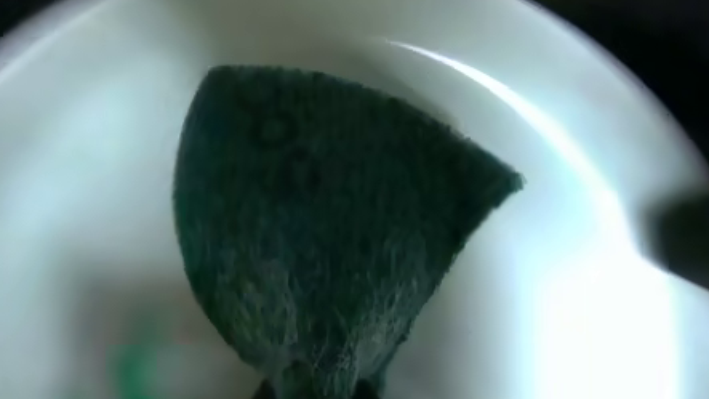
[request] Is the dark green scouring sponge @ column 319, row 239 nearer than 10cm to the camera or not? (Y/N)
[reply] Y
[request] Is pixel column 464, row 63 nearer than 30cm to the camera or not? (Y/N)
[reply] Y
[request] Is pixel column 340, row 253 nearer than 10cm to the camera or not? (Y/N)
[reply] Y
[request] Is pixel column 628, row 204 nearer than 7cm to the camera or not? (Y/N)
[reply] N
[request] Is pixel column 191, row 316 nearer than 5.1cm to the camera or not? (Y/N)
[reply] N
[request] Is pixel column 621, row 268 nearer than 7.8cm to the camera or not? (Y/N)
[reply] N
